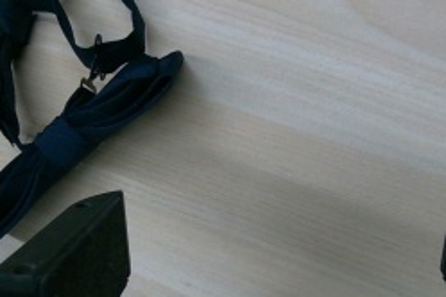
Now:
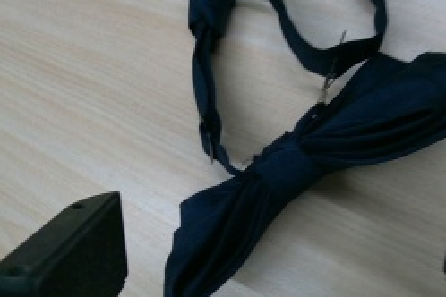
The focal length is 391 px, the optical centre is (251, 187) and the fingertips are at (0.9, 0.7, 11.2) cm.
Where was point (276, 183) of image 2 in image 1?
[50, 152]
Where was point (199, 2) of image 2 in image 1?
out of view
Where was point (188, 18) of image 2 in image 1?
out of view
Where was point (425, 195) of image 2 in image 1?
[180, 159]
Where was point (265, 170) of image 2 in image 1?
[42, 142]
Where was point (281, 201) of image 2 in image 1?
[57, 168]
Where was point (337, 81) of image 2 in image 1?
[108, 75]
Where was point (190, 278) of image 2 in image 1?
out of view
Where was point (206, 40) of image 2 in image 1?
[5, 45]
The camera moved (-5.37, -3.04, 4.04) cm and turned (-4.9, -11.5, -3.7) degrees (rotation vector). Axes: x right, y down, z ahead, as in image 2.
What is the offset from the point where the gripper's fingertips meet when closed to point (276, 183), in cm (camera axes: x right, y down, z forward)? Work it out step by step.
Match in image 1: (50, 152)
Lens distortion: small
With the camera's turn undone = (50, 152) rotated by (4.9, 11.5, 3.7) degrees = (143, 112)
Parallax in x = 143 − 276 = -133 px
Pixels from centre = 143 − 251 = -108 px
Depth = (focal length × move right − pixels from centre × move ahead) ÷ parallax = (391 × (-5.37) − (-108) × 4.04) ÷ (-133) = (-2099.67 − (-436.32)) ÷ (-133) = -1663.35 ÷ (-133) = 12.5 cm
Right of the camera = (x − centre x) × depth ÷ focal length = (276 − 251) × 12.5 ÷ 391 = 0.8 cm
Down from the camera = (y − centre y) × depth ÷ focal length = (183 − 187) × 12.5 ÷ 391 = -0.1 cm
From the fingertips = (right, down, depth) − fingertips = (0.8, -0.1, 12.5) − (0.9, 0.7, 11.2) = (-0.1, -0.8, 1.3) cm
Between the fingers? maybe
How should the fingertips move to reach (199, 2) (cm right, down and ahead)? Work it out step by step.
Match in image 1: out of view, so can't triangulate
Depth by eye ≈ 15.2 cm
Right of the camera = (x − centre x) × depth ÷ focal length = (199 − 251) × 15.2 ÷ 391 = -2.0 cm
Down from the camera = (y − centre y) × depth ÷ focal length = (2 − 187) × 15.2 ÷ 391 = -7.2 cm
From the fingertips = (right, down, depth) − fingertips = (-2.0, -7.2, 15.2) − (0.9, 0.7, 11.2) = (-2.9, -7.9, 4.0) cm
Between the fingers? no
